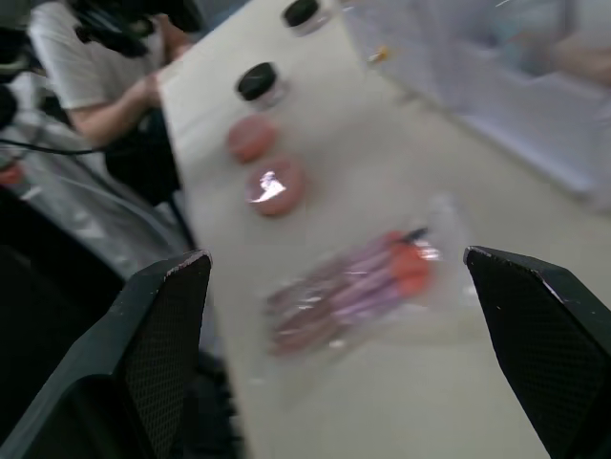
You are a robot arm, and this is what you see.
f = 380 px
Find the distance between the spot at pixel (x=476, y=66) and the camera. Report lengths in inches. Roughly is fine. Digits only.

9

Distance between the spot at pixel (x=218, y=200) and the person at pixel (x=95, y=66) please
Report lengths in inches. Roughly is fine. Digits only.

33

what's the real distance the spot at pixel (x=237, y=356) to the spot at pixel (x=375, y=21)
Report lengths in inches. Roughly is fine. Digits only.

11

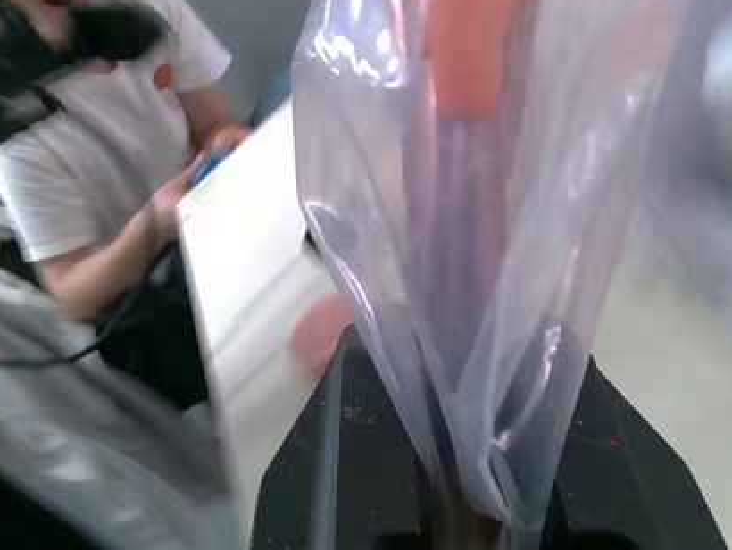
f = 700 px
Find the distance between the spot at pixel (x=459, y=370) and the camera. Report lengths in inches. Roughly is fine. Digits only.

3

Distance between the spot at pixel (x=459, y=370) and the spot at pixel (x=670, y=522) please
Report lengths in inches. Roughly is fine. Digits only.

1

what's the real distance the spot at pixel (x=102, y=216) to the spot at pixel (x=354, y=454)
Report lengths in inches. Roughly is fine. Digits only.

48

